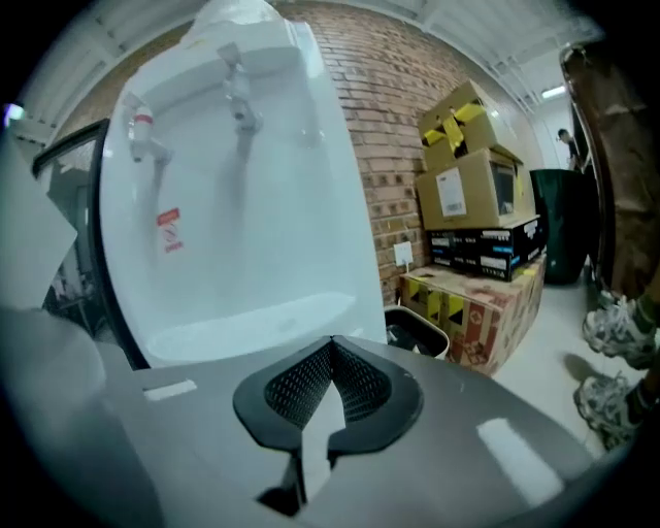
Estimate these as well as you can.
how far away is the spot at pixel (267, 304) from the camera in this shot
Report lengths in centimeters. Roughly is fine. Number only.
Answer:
15
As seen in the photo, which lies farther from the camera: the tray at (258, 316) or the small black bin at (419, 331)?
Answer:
small black bin
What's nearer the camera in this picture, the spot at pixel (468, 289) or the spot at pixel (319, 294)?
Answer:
spot at pixel (319, 294)
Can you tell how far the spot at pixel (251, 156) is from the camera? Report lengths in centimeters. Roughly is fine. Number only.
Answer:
13
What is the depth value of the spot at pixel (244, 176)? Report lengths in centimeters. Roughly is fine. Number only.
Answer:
13
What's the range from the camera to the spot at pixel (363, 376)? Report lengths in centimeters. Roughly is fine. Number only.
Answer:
7
